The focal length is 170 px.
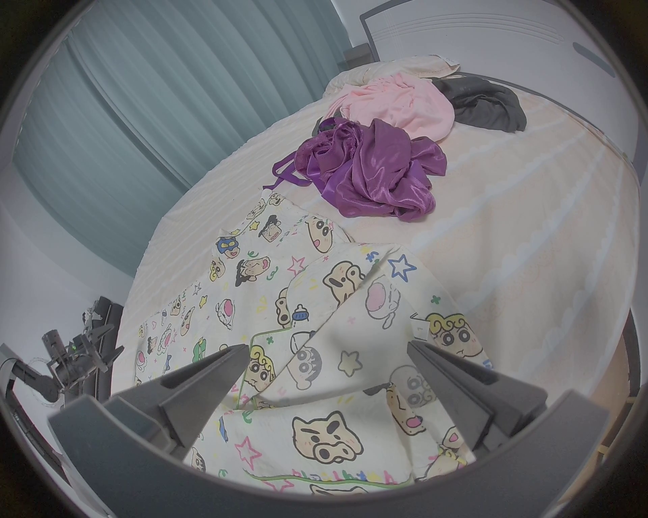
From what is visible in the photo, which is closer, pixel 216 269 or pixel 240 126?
pixel 216 269

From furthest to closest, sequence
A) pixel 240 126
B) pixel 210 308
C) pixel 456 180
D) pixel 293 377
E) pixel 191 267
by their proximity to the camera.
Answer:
pixel 240 126 > pixel 191 267 > pixel 210 308 > pixel 456 180 > pixel 293 377

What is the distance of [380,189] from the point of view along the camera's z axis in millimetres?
172

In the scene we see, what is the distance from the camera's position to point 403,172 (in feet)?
0.565

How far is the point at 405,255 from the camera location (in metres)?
0.151

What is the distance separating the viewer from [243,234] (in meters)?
0.299

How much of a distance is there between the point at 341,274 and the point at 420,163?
7.12 inches

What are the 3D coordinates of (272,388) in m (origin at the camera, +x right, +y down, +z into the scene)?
(-0.052, 0.132, 0.150)

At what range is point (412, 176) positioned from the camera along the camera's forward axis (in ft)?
0.570

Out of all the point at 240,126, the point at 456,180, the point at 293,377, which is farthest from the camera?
the point at 240,126

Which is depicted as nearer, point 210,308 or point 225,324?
point 225,324

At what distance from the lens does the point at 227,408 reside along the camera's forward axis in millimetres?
132

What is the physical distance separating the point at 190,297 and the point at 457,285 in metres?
0.403

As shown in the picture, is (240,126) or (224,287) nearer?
(224,287)

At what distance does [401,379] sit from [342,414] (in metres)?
0.055

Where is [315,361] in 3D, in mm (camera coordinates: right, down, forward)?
(-7, 95, 149)

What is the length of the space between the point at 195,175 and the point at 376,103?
4.990ft

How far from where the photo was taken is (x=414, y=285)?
142 mm

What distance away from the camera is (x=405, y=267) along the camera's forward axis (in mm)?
150

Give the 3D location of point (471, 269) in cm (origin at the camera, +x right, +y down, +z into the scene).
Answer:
(13.5, 0.9, 13.0)

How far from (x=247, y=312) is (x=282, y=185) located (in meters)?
0.256

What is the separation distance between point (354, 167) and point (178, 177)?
1634 millimetres

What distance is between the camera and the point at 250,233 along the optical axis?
0.292 meters
